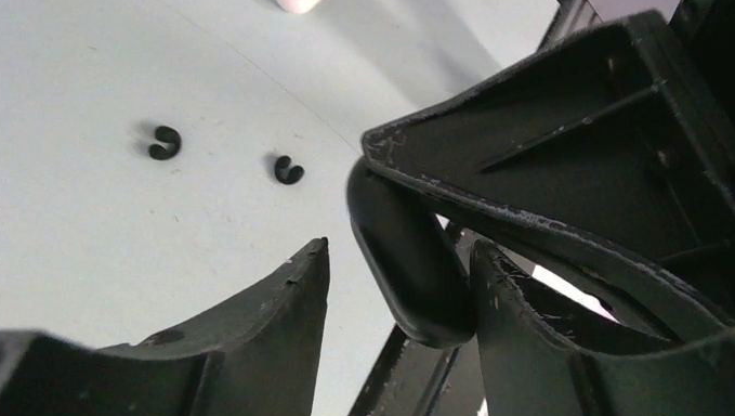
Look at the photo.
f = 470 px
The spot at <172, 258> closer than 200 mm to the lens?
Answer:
no
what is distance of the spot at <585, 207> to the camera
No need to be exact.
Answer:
about 114 mm
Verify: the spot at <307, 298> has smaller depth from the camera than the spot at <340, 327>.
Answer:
yes
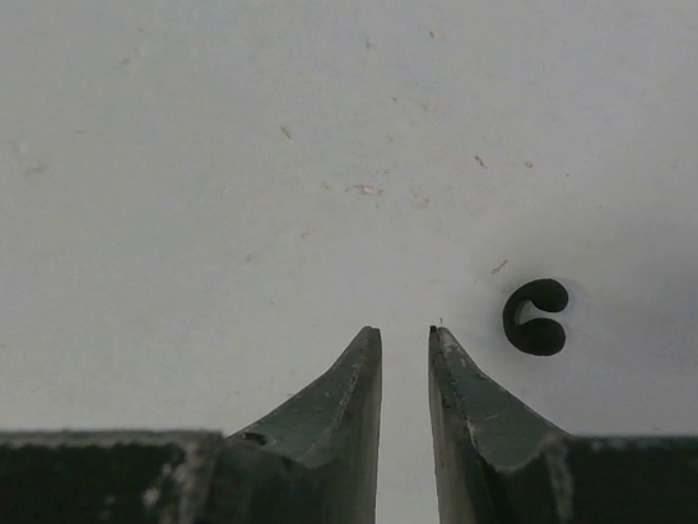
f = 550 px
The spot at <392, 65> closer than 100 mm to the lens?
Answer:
no
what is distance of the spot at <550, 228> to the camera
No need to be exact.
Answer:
about 187 mm
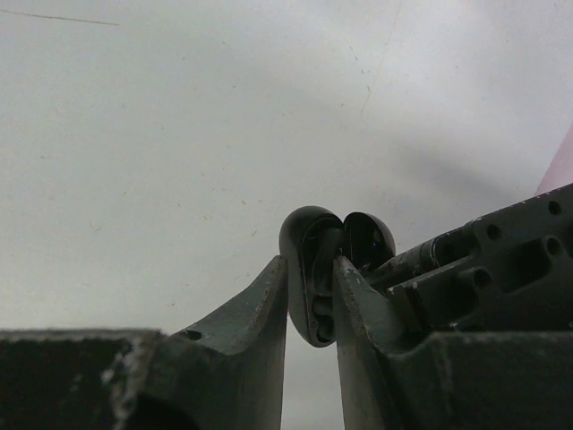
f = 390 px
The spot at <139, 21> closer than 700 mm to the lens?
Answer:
yes
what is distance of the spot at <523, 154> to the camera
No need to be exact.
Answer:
about 556 mm
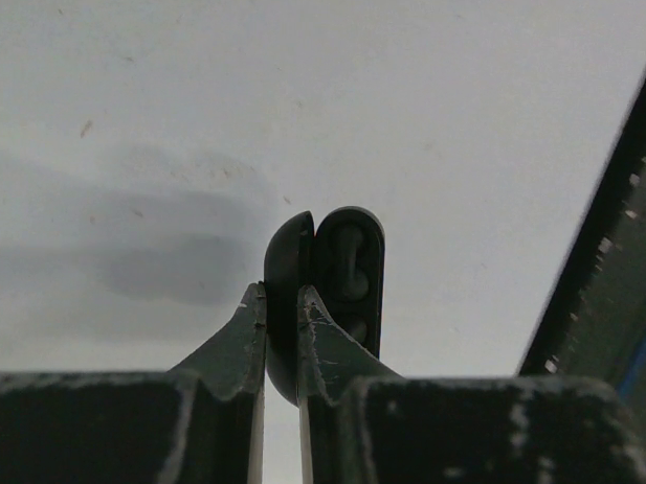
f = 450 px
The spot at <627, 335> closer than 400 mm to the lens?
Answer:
yes
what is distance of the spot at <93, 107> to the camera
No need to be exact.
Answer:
about 163 mm
